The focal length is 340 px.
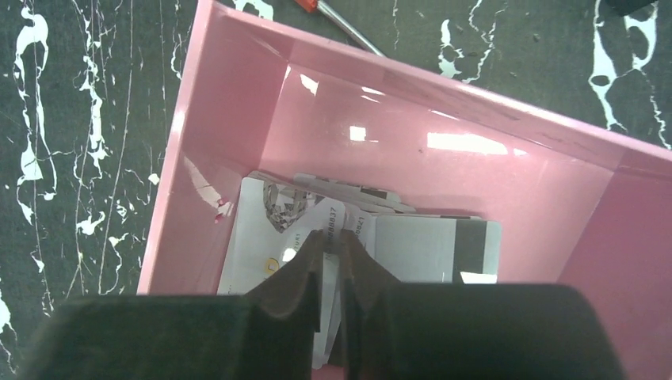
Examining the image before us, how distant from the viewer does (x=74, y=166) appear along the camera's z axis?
19.7 cm

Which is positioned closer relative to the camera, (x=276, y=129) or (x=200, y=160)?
(x=200, y=160)

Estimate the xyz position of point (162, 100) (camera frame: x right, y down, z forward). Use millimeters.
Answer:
(-93, -49, 181)

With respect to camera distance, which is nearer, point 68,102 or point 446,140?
point 446,140

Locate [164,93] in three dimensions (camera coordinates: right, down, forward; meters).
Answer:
(-0.091, -0.053, 0.180)

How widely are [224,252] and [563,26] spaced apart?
18.6 cm

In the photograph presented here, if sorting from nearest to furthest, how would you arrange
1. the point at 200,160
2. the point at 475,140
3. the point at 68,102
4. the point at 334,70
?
the point at 200,160 < the point at 334,70 < the point at 475,140 < the point at 68,102

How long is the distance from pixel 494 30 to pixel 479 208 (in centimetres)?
8.1

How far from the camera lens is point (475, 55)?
156mm

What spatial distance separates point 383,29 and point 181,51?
0.335 ft

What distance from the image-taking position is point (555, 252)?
0.162m

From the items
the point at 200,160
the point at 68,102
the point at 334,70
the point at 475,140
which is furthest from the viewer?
the point at 68,102

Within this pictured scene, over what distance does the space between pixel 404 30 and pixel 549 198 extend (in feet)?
0.338

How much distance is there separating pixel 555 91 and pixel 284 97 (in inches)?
4.93

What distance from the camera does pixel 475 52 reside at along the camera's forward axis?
15.6 centimetres

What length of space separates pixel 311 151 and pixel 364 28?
6.3 cm

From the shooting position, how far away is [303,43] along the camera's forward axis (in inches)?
3.97

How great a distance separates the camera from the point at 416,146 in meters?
0.163

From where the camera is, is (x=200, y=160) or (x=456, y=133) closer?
(x=200, y=160)

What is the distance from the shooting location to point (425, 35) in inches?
6.20

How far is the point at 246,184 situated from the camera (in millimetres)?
163

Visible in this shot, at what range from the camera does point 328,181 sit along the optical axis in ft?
0.556

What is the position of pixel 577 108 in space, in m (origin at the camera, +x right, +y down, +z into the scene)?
(0.109, -0.039, 0.154)
